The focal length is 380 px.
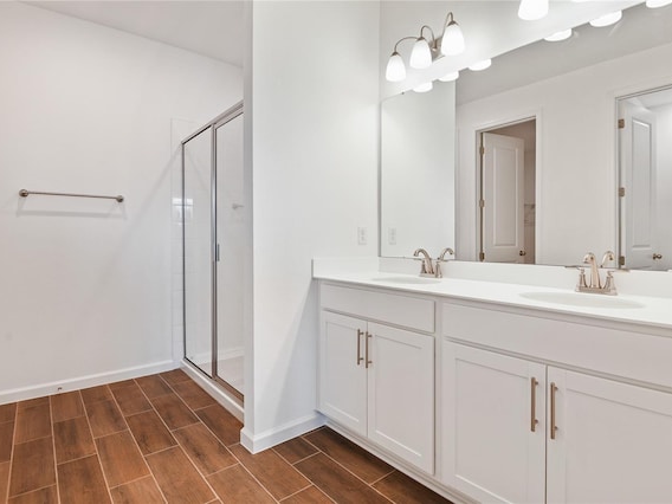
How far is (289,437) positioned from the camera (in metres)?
2.03

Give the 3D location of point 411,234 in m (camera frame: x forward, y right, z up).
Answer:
(2.30, 0.46, 0.10)

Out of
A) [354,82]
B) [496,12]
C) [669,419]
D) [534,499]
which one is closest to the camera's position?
[669,419]

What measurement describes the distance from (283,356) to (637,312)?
1.55 metres

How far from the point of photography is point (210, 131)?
2748mm

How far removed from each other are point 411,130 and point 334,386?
5.05 feet

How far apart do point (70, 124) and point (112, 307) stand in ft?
4.33

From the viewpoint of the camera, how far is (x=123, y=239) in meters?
2.93

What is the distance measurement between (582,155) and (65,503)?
2.53 m

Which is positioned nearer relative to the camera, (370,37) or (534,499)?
(534,499)

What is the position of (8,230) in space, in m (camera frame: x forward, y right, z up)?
(2.53, -2.10, 0.14)

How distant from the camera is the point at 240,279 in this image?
7.89ft

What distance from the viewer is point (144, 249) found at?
9.93 feet

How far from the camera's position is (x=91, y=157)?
281 cm

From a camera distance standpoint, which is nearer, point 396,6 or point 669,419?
point 669,419

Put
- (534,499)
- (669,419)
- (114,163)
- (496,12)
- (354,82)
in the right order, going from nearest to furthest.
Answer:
(669,419) → (534,499) → (496,12) → (354,82) → (114,163)

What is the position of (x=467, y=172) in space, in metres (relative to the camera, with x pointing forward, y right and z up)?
(1.99, 0.70, 0.42)

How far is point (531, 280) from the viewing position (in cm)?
170

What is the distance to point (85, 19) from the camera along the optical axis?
2.75 m

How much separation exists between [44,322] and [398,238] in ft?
8.03

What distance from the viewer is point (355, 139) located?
7.63 ft

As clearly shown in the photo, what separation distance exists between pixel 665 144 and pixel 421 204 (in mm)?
1144

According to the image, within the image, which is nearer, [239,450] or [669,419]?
[669,419]
